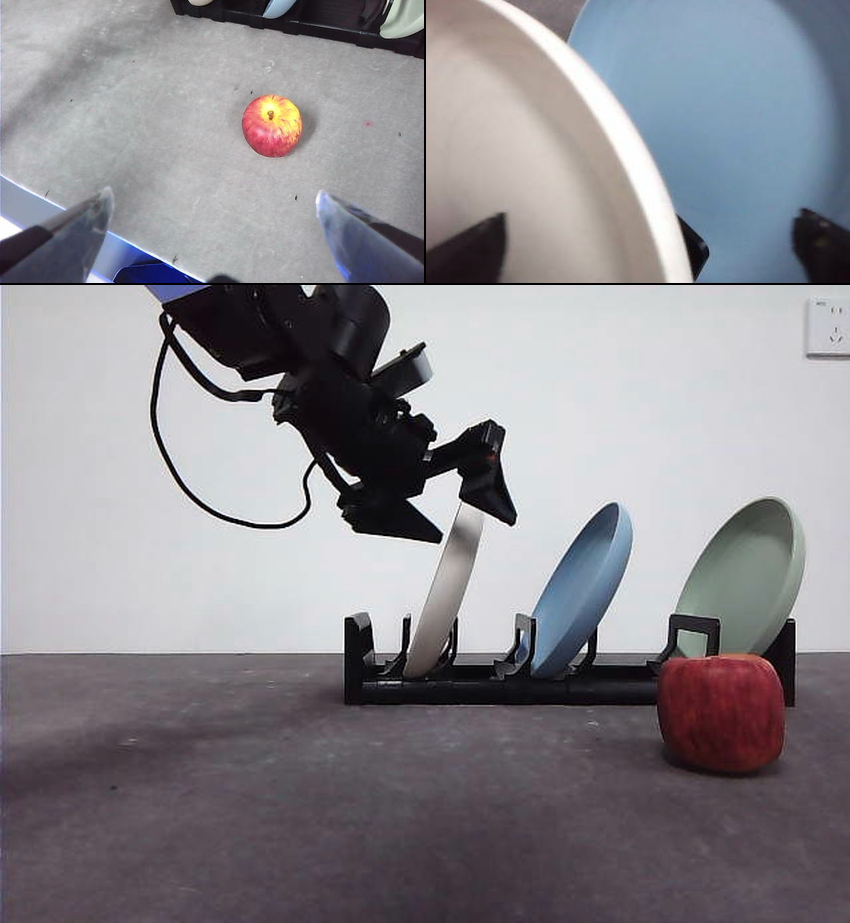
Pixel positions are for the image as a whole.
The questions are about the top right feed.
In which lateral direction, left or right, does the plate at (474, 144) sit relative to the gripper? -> left
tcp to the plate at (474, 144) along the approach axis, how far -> 6.3 centimetres
